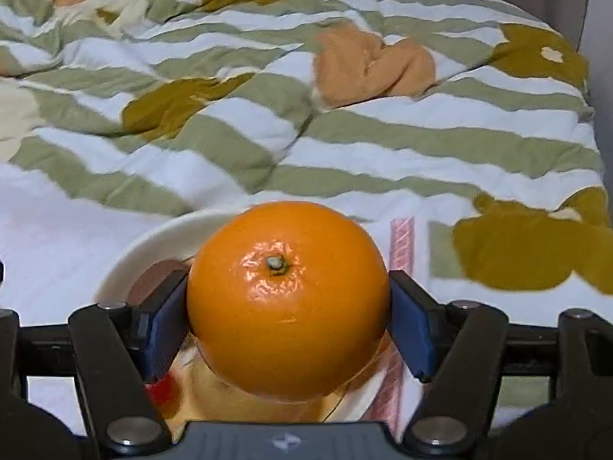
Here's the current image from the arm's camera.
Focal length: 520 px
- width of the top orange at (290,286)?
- About 49 mm.
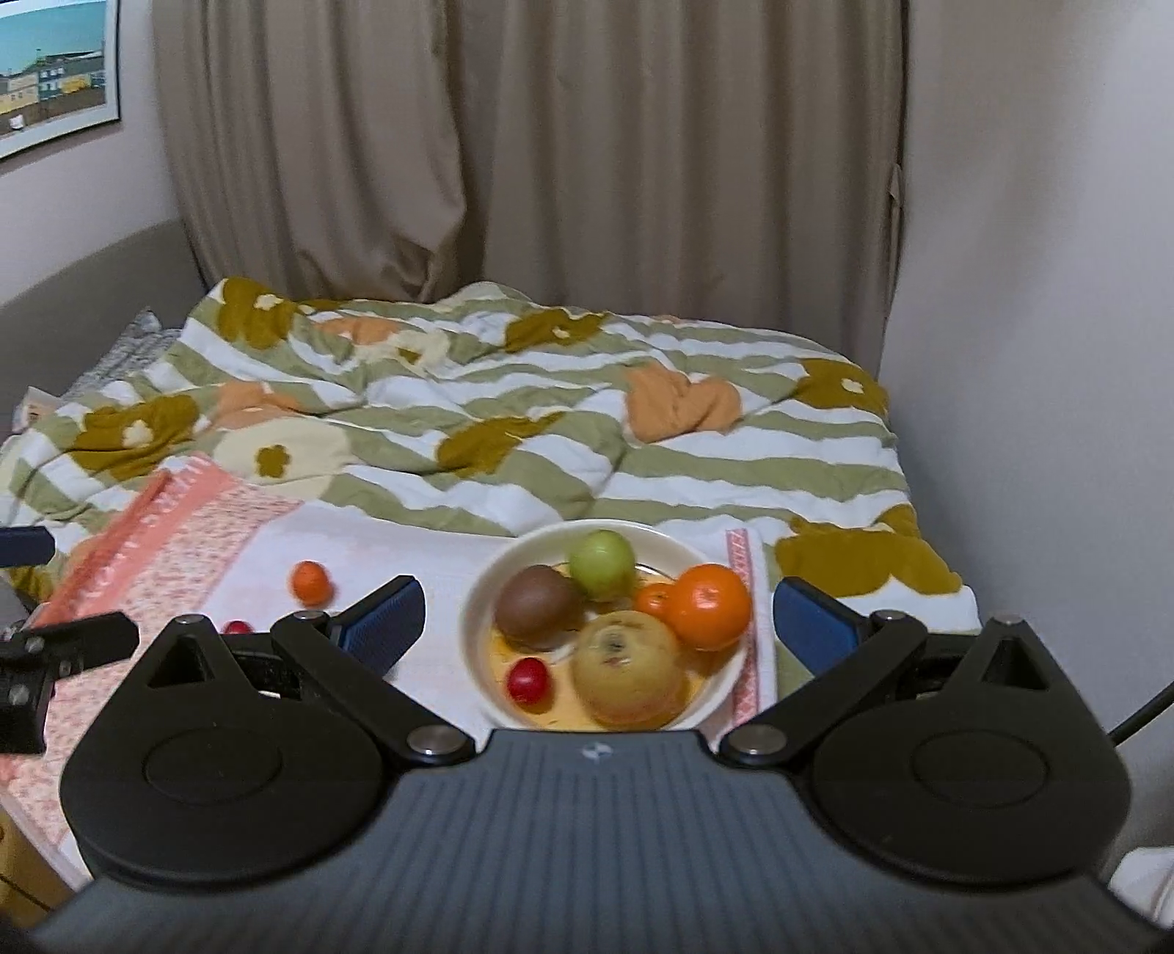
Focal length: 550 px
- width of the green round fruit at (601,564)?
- About 49 mm.
